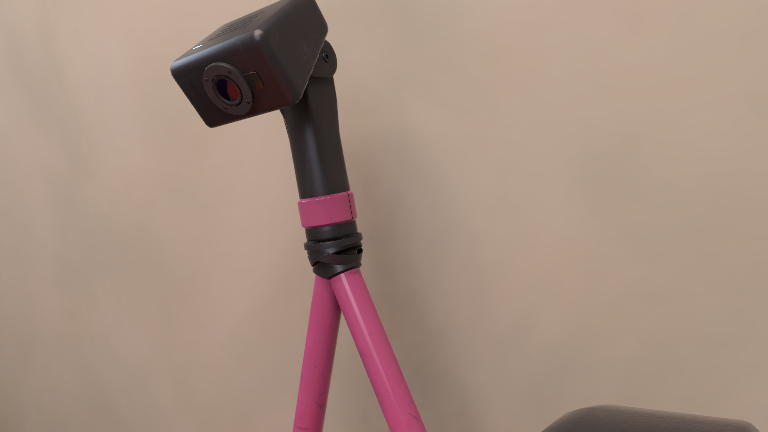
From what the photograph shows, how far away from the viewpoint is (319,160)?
44.2 cm

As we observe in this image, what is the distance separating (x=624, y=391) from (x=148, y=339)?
684 millimetres

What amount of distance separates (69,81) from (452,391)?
2.428 feet

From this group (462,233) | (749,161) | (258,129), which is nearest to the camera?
(749,161)

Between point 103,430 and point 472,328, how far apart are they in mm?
769

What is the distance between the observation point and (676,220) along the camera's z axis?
0.427m

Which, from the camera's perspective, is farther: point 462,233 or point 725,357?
point 462,233

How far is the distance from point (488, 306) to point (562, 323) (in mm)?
70

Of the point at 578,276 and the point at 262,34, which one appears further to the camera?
the point at 578,276

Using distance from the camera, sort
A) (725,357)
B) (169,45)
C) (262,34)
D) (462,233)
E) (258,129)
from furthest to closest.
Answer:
(169,45), (258,129), (462,233), (725,357), (262,34)

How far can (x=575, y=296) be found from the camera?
0.479m

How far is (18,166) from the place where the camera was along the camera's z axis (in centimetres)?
97.5

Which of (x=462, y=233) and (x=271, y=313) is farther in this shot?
(x=271, y=313)

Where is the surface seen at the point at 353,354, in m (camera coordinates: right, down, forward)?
(-0.035, 0.159, 0.626)

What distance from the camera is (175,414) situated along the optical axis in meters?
0.835

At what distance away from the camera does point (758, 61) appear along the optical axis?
384 mm

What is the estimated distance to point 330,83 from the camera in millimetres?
460

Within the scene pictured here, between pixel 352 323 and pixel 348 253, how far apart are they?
0.190 ft

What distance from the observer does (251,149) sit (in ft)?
2.168

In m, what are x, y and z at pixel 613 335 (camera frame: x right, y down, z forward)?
(0.197, 0.103, 0.467)

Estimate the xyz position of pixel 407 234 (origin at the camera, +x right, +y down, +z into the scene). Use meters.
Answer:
(0.024, 0.019, 0.561)

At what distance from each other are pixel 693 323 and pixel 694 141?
0.471 ft

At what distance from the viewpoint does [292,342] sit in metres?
0.675
